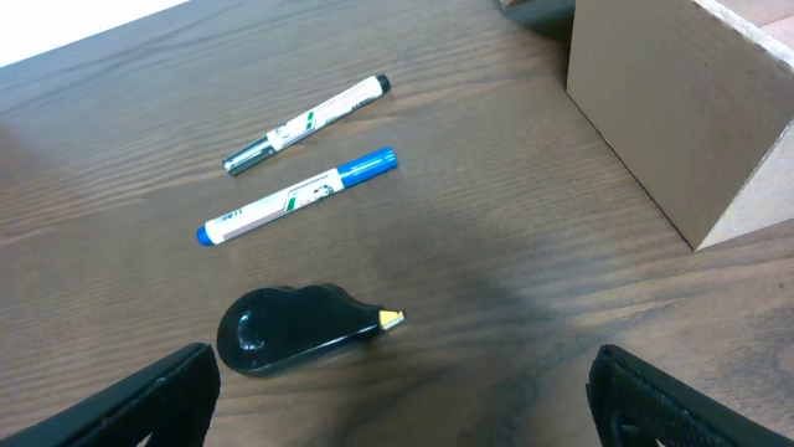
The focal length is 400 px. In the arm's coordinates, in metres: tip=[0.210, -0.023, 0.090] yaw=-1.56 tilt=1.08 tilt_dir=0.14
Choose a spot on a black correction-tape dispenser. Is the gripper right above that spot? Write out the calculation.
Black correction-tape dispenser: pixel (285, 324)
Where the gripper would land: (449, 430)
Gap right in the image ≈ -0.078 m
Gap up in the image ≈ 0.048 m
Image right, in the arm's axes = (cos(yaw), sin(yaw)) = (cos(-1.56), sin(-1.56)) = (0.011, -1.000)
Image up, in the arm's axes = (-sin(yaw), cos(yaw)) = (1.000, 0.011)
Move = gap right × image right + gap up × image up = -0.078 × (0.011, -1.000) + 0.048 × (1.000, 0.011) = (0.047, 0.079) m
New position = tip + move = (0.210, -0.023) + (0.047, 0.079) = (0.257, 0.056) m
Distance to move = √(0.047² + 0.079²) = 0.092 m
Lined up (within 0.02 m)? 0.092 ≥ 0.02, so no
